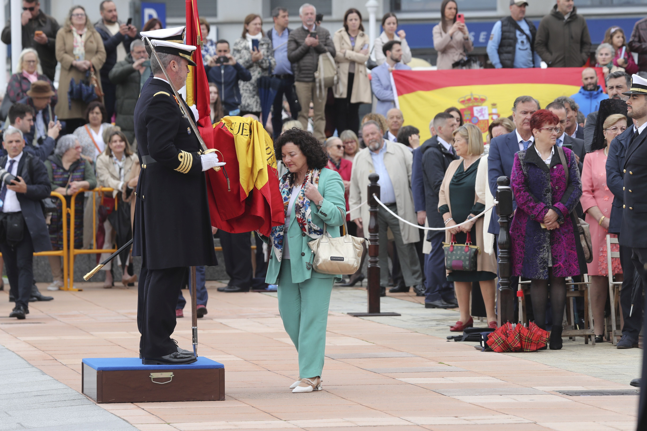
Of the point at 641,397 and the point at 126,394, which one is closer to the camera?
the point at 641,397

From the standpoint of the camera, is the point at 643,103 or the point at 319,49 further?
the point at 319,49

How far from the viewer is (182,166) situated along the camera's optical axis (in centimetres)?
1259

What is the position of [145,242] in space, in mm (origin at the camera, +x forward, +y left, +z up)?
(12930, 1185, -183)

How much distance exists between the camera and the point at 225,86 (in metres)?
30.7

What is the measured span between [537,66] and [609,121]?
1365cm

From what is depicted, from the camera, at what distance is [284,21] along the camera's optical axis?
32.4 metres

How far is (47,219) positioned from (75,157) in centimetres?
269

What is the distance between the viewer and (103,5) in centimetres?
3244

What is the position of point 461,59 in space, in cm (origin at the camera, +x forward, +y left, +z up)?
(3206, -229, 258)

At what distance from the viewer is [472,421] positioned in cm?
1149

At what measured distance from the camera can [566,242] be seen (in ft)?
57.8

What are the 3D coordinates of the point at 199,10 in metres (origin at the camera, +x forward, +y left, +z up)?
(57.00, 3.64, 6.04)

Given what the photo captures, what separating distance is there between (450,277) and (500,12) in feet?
116

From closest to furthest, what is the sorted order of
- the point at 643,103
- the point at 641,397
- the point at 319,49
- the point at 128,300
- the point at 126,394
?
the point at 641,397
the point at 126,394
the point at 643,103
the point at 128,300
the point at 319,49

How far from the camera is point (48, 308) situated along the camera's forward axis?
78.1ft

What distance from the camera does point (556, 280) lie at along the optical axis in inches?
696

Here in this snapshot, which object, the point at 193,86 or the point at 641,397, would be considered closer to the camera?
the point at 641,397

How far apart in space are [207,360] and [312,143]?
1788 millimetres

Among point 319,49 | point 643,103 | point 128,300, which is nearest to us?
point 643,103

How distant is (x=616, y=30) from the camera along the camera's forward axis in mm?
30500

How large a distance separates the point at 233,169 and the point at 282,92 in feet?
62.6

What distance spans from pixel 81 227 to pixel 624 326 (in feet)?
38.9
